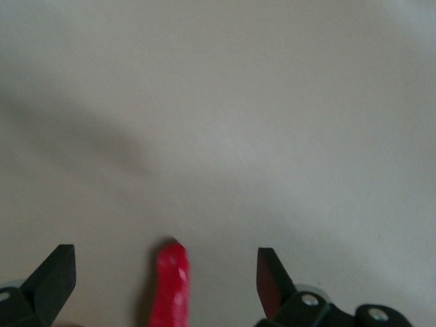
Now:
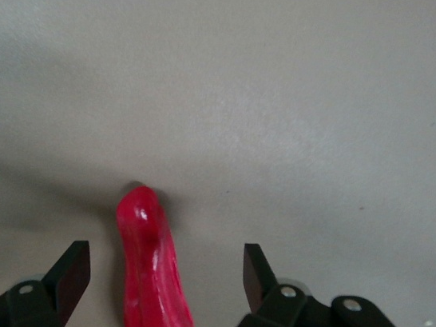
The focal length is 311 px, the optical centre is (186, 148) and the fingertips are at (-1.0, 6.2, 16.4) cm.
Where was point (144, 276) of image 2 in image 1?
[167, 305]
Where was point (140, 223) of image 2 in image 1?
[172, 267]
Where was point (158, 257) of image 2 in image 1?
[179, 294]
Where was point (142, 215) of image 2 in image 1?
[174, 262]
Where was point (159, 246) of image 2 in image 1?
[181, 286]
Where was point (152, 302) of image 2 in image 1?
[169, 323]
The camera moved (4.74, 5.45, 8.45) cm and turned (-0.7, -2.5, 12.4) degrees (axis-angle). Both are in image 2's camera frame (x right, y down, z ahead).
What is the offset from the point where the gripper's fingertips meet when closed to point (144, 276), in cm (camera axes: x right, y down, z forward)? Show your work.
Same point in image 1: (167, 305)
Lens distortion: small
Without the rotation = (167, 305) rotated by (0.7, 2.5, -12.4) degrees = (214, 299)
Parallax in x = 214 − 144 = 70 px
Pixels from centre = 214 − 186 = 28 px
Depth = (focal length × move right − pixels from centre × move ahead) / parallax = (311 × 4.74 − 28 × 8.45) / 70 = (1474.14 − 236.6) / 70 = 1237.54 / 70 = 17.7 cm
Right of the camera = (x − centre x) × depth / focal length = (144 − 186) × 17.7 / 311 = -2.4 cm
Down from the camera = (y − centre y) × depth / focal length = (276 − 148) × 17.7 / 311 = 7.3 cm
Offset = (right, down, depth) − fingertips = (-2.4, 7.3, 17.7) − (-1.0, 6.2, 16.4) = (-1.4, 1.1, 1.3) cm
Would the fingertips close on that exact spot? maybe
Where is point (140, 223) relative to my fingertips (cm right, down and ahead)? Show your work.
Same point in image 1: (172, 267)
Lens distortion: small
Without the rotation = (172, 267) rotated by (0.7, 2.5, -12.4) degrees = (211, 262)
Parallax in x = 211 − 140 = 71 px
Pixels from centre = 211 − 186 = 25 px
Depth = (focal length × move right − pixels from centre × move ahead) / parallax = (311 × 4.74 − 25 × 8.45) / 71 = (1474.14 − 211.25) / 71 = 1262.89 / 71 = 17.8 cm
Right of the camera = (x − centre x) × depth / focal length = (140 − 186) × 17.8 / 311 = -2.6 cm
Down from the camera = (y − centre y) × depth / focal length = (223 − 148) × 17.8 / 311 = 4.3 cm
Offset = (right, down, depth) − fingertips = (-2.6, 4.3, 17.8) − (-1.0, 6.2, 16.4) = (-1.6, -1.9, 1.4) cm
Would the fingertips close on that exact spot? no
